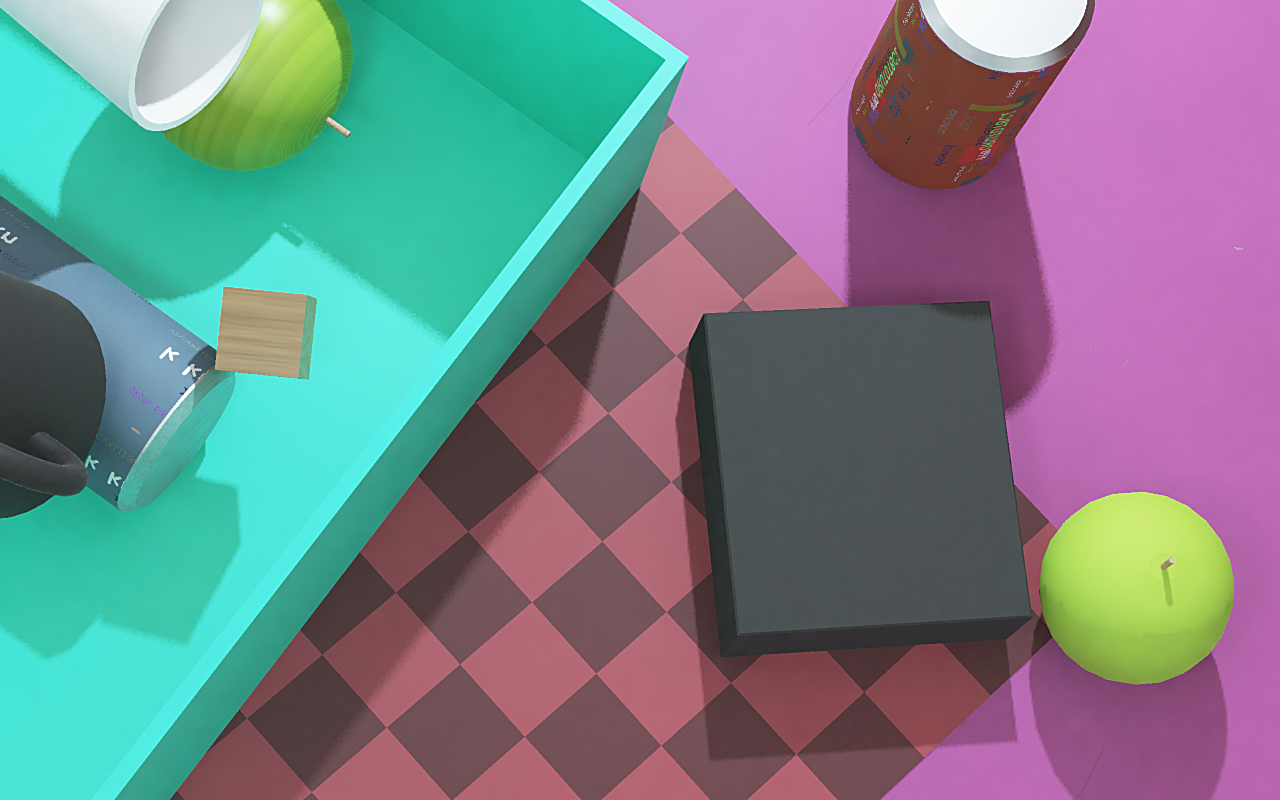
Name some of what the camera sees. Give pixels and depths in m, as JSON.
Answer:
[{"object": "cube", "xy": [266, 333], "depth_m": 0.971}]

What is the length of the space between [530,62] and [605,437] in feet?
0.470

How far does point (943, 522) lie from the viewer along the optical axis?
3.392 ft

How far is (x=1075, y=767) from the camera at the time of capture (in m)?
1.053

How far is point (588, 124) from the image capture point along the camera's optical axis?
1.068 metres

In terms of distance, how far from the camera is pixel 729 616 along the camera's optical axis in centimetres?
102.4

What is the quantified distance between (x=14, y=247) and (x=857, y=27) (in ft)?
1.155

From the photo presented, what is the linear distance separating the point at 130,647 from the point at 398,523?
0.108m

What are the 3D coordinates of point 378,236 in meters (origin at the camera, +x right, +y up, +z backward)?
(-0.099, 0.062, -1.074)

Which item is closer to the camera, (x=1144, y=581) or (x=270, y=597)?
(x=270, y=597)

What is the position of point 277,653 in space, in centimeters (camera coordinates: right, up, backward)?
(-13.0, -9.1, -101.3)

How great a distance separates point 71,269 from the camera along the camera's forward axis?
992 mm

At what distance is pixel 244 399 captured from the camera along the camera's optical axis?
1.047 meters

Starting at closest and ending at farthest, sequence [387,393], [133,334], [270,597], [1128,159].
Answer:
[270,597], [133,334], [387,393], [1128,159]

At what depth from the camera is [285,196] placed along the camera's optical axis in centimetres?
107.3

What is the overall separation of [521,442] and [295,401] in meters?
0.086

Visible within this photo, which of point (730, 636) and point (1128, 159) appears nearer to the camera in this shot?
point (730, 636)

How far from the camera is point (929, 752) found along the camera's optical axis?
3.433 ft
